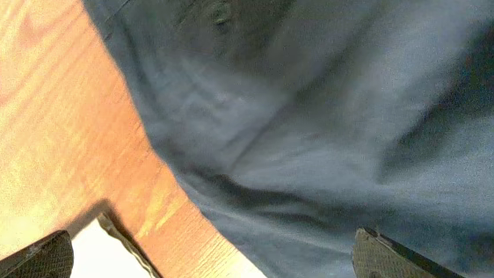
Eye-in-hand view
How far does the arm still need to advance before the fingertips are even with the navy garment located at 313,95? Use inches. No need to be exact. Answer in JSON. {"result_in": 4}
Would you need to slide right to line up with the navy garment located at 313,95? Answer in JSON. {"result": true}
